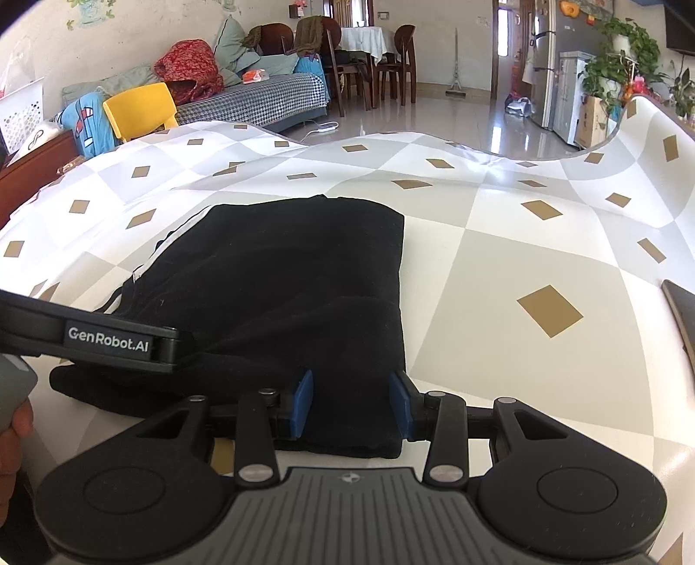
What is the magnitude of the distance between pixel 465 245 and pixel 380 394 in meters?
0.183

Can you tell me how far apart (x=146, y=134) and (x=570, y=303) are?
1212 millimetres

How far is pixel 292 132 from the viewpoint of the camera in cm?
177.1

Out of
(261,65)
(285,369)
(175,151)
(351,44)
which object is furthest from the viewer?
(351,44)

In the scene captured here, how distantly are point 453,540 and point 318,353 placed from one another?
5.71 inches

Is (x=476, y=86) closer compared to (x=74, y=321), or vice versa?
(x=74, y=321)

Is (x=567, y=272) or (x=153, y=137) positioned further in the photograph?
(x=153, y=137)

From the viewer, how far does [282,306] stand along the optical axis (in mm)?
206

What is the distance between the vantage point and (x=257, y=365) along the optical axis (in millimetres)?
168

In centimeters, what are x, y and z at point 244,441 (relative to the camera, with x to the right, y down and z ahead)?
(-2.4, 3.3, 6.8)

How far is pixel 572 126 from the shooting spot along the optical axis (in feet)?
5.421

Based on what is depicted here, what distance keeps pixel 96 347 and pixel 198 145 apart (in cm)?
86.2

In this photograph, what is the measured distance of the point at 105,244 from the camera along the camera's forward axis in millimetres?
358

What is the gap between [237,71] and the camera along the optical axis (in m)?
1.765

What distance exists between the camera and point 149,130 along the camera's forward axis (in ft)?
2.736

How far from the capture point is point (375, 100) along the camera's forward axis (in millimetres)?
2446

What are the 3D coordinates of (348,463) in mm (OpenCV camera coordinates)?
(-1, 81, 148)

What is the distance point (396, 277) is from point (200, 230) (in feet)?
0.619

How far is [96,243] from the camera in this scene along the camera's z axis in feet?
1.211

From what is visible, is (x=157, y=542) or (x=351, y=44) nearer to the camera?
(x=157, y=542)

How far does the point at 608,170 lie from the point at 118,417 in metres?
0.829

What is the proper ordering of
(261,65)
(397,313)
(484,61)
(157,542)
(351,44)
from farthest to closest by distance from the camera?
(484,61), (351,44), (261,65), (397,313), (157,542)

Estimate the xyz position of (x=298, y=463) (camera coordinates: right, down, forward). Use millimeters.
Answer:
(-26, 82, 148)
